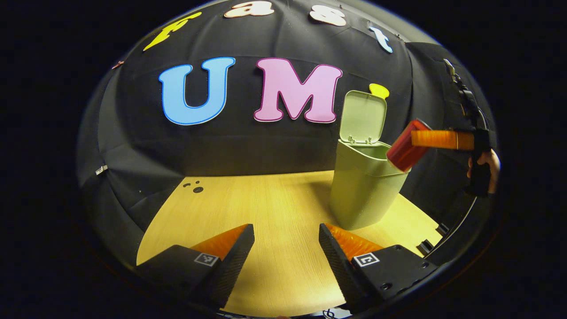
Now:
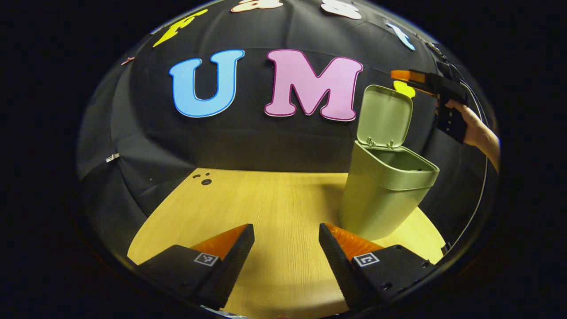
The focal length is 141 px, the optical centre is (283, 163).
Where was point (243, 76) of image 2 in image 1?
[233, 83]
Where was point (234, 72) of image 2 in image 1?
[225, 80]
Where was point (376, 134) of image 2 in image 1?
[355, 132]
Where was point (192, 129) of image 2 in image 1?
[182, 137]
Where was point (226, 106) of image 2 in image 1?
[217, 113]
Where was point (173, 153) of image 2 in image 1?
[162, 162]
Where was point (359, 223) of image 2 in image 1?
[352, 210]
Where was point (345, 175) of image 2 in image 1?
[331, 172]
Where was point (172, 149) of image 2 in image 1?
[160, 158]
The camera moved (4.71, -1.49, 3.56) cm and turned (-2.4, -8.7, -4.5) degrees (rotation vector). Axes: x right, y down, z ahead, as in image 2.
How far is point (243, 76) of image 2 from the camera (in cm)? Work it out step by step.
Same point in image 1: (233, 83)
Lens distortion: too large to triangulate
Depth by eye ≈ 38.7 cm
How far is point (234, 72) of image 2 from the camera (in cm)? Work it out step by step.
Same point in image 1: (225, 80)
Lens distortion: too large to triangulate
Depth by eye ≈ 37.1 cm
